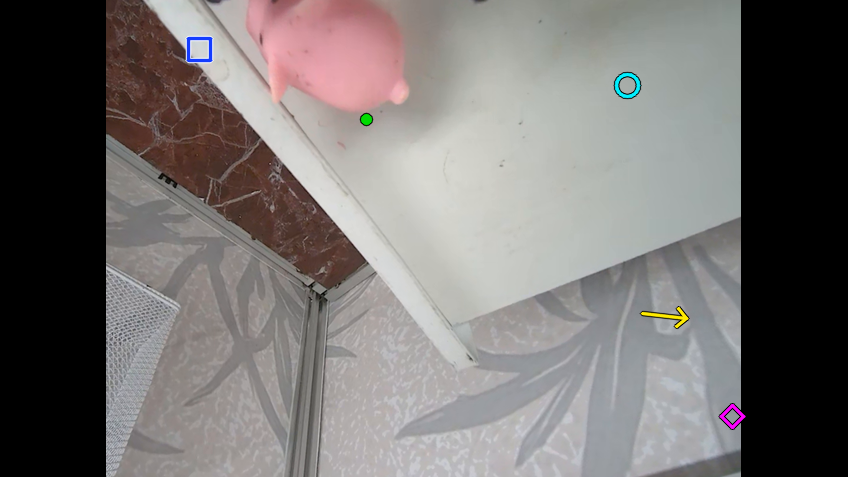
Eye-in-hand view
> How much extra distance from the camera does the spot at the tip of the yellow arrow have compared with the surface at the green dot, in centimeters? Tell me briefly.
About 25.4 centimetres further away.
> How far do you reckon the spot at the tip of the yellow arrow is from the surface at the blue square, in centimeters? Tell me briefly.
42.3 centimetres or so.
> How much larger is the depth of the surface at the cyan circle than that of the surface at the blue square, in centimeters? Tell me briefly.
Estimated 5.5 centimetres.
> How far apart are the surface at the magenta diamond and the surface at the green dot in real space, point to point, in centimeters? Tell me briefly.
roughly 35.1 centimetres
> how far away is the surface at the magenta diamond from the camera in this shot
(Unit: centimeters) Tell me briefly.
34.6 centimetres, roughly.
